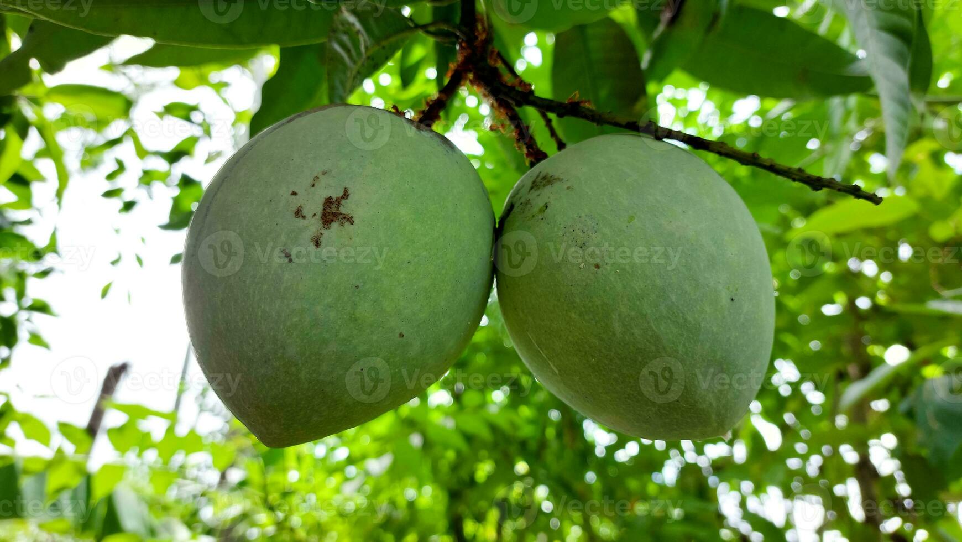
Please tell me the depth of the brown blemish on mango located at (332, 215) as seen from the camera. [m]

0.211 m

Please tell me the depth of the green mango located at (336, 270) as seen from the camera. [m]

0.208 m

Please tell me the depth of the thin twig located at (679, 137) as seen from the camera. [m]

0.252 m

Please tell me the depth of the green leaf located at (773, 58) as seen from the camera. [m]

0.326 m

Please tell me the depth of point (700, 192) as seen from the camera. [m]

0.240 m

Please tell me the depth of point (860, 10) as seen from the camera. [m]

0.280 m

